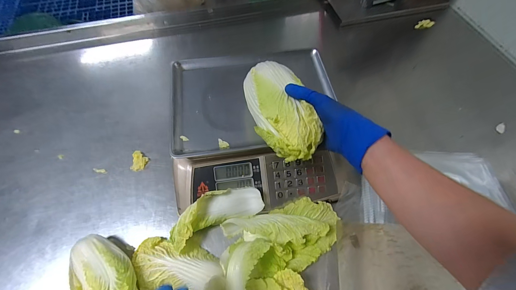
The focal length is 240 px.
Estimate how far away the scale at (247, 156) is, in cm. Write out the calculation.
Endpoints: (170, 154), (332, 154)
True span ≈ 36.0 cm
Span in the image = 332 - 170 = 162 px
Distance = focal length × true span / span in the image = 240 × 36.0 / 162 = 53.3 cm
